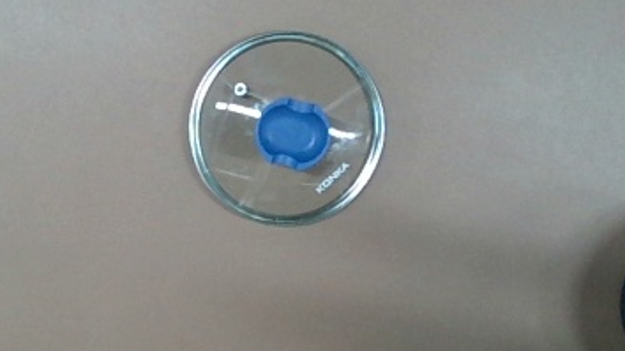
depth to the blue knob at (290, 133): 56.0 centimetres
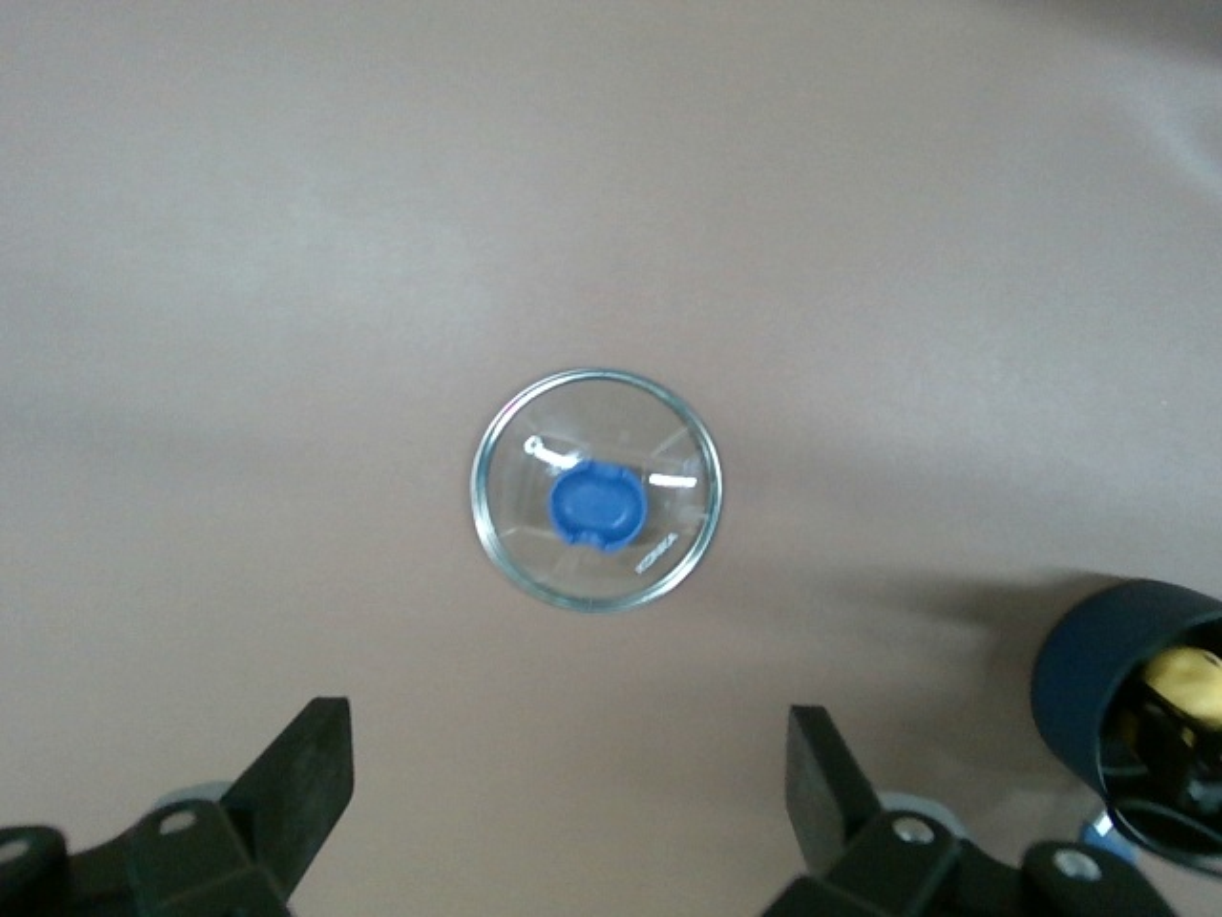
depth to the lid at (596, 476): 46.8 centimetres
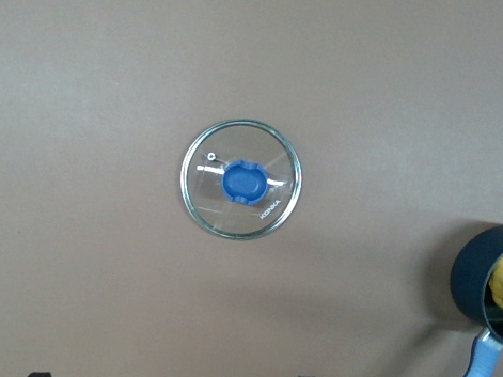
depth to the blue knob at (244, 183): 54.7 centimetres
